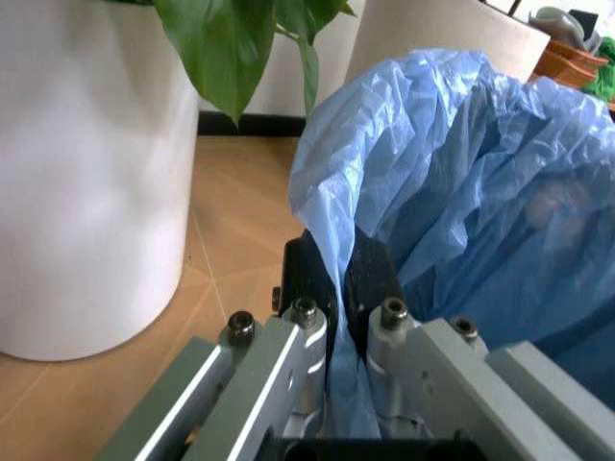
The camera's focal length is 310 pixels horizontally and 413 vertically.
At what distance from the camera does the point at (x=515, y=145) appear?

About 17.6 cm from the camera.

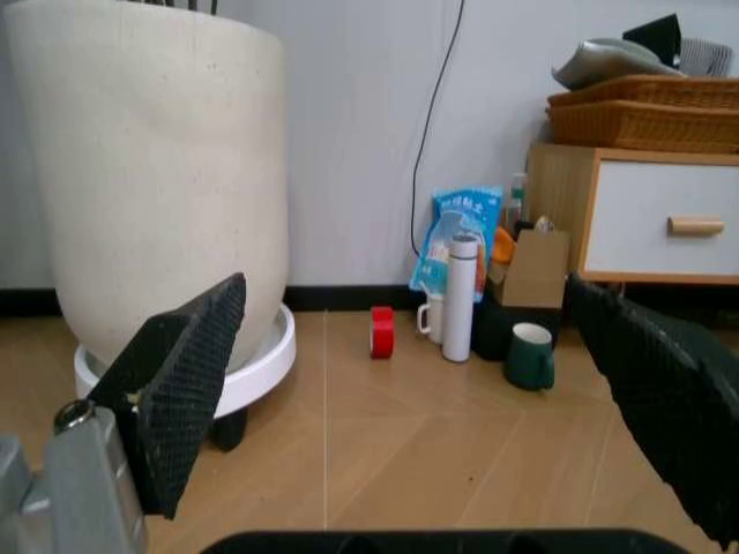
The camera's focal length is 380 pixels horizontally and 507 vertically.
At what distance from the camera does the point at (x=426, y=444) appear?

About 66.0 cm from the camera.

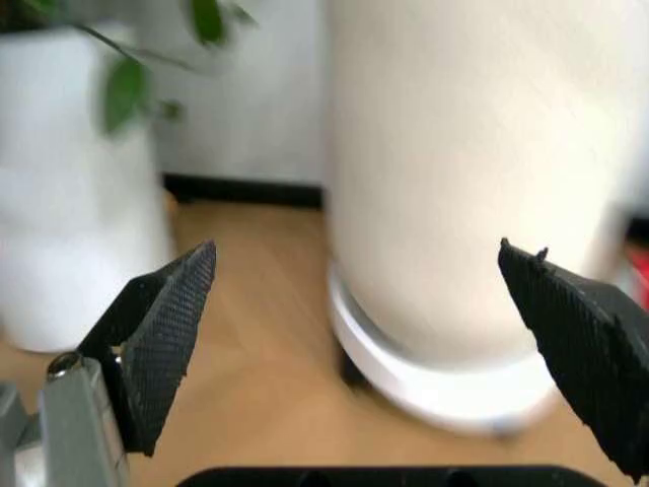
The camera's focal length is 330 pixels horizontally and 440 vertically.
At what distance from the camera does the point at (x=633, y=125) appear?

About 30.0 cm from the camera.

